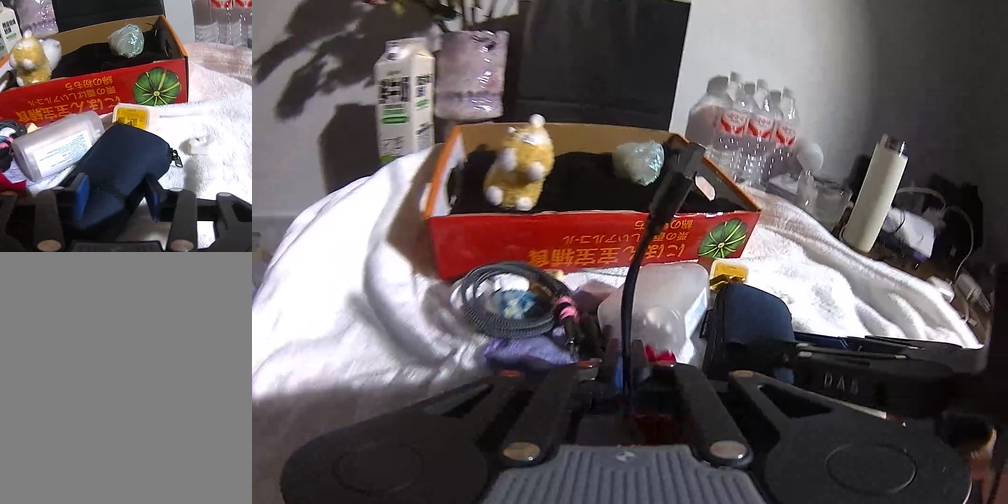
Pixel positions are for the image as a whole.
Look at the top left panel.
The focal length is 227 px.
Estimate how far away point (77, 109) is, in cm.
28.7
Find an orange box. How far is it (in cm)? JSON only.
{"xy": [85, 95], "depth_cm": 27.0}
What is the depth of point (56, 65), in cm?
40.4
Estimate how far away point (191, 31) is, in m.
0.540
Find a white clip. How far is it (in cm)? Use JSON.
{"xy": [199, 144], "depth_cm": 20.0}
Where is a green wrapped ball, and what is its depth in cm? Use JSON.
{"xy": [126, 40], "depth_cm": 36.6}
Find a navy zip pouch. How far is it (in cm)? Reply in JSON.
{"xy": [125, 156], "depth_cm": 14.2}
